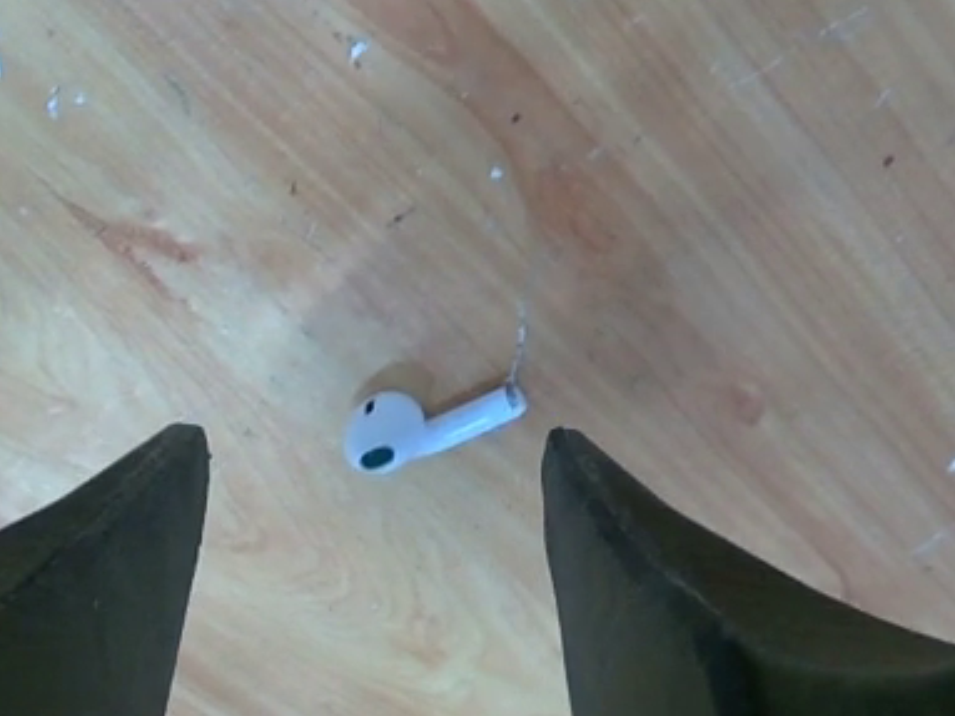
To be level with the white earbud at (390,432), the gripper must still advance 2.2 centimeters.
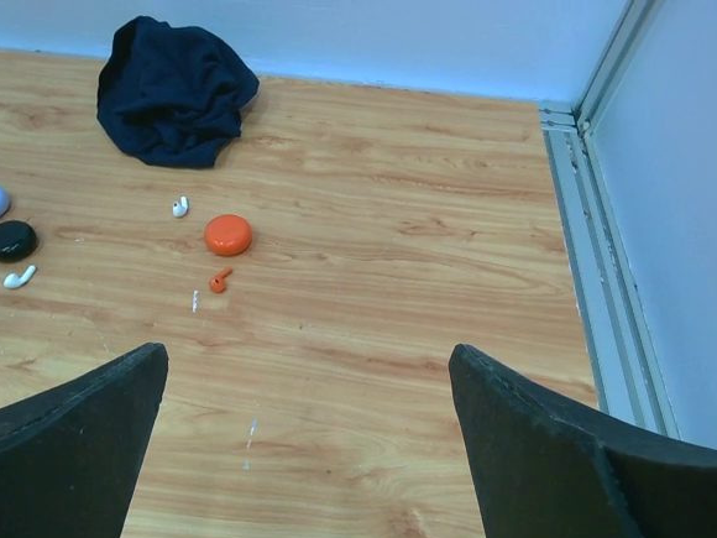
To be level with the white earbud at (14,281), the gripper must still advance 23.1 centimeters.
